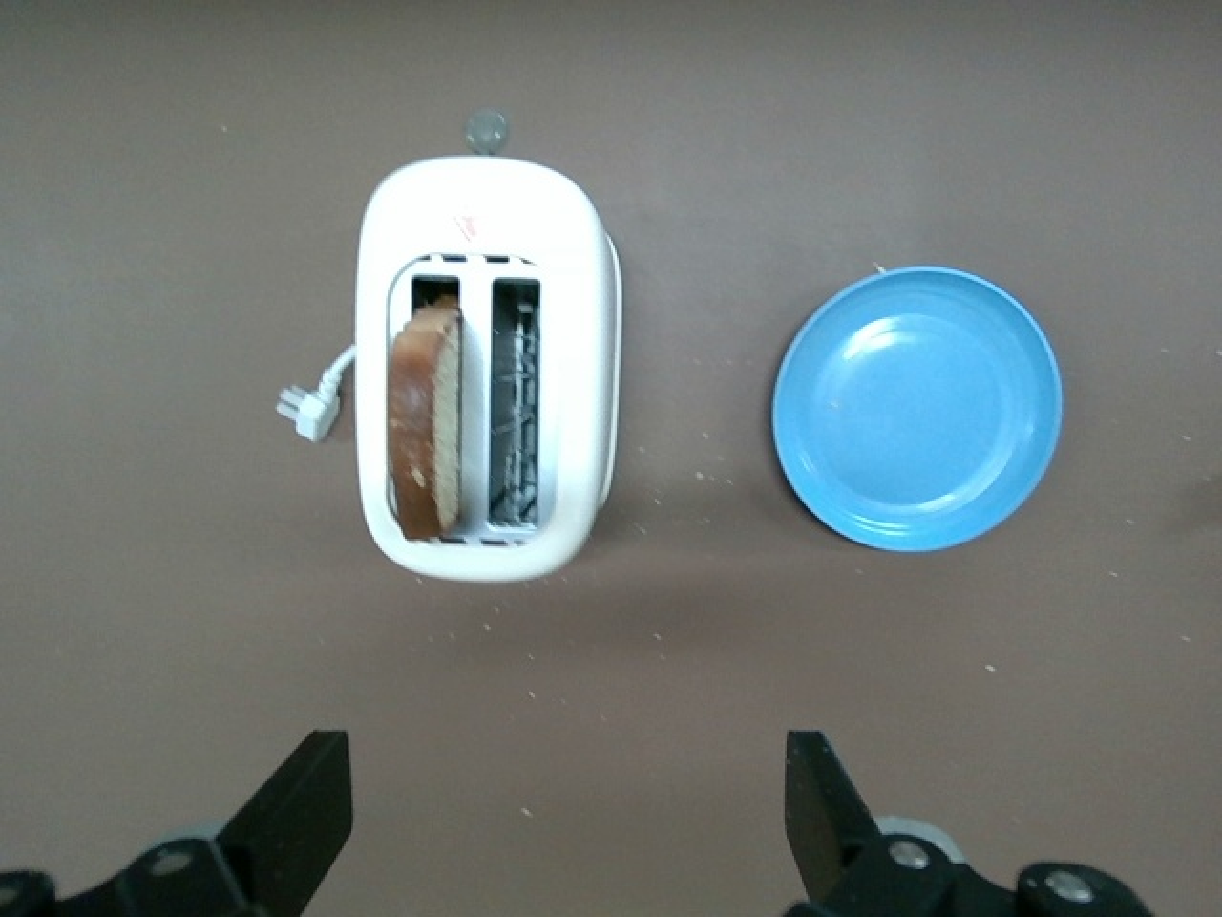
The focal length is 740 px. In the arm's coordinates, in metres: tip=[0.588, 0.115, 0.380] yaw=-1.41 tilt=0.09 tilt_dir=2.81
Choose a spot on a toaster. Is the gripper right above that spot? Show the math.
Toaster: pixel (489, 373)
Going straight down, the gripper lands at: (627, 462)
Error right in the picture ≈ -0.066 m
Error up in the picture ≈ 0.074 m
Picture right, in the arm's axes = (cos(yaw), sin(yaw)) = (cos(-1.41), sin(-1.41)) = (0.160, -0.987)
Picture up, in the arm's axes = (-sin(yaw), cos(yaw)) = (0.987, 0.160)
Move = error right × picture right + error up × picture up = -0.066 × (0.160, -0.987) + 0.074 × (0.987, 0.160) = (0.062, 0.077) m
New position = tip + move = (0.588, 0.115) + (0.062, 0.077) = (0.650, 0.192) m
Length of the move = √(0.062² + 0.077²) = 0.099 m
Lined up (within 0.02 m)? 0.099 ≥ 0.02, so no
